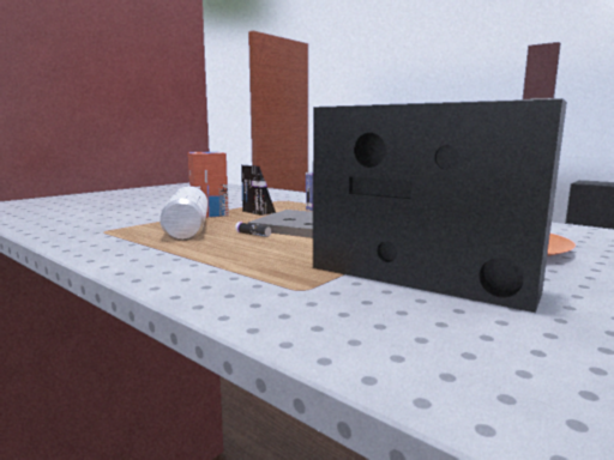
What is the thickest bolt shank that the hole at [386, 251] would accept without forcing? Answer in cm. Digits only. 2.0
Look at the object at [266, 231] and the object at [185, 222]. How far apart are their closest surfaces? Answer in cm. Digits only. 4.1
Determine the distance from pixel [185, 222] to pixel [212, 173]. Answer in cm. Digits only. 16.5
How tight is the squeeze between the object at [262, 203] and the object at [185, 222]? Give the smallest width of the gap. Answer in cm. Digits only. 8.2
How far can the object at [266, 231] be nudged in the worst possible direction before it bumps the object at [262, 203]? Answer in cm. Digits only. 11.5
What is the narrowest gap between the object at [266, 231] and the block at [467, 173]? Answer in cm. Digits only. 12.0
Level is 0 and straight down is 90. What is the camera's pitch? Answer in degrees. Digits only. 13
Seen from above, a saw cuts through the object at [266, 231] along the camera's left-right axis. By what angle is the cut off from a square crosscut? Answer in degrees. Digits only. 57
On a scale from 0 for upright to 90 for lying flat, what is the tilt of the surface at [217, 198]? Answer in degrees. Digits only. 0
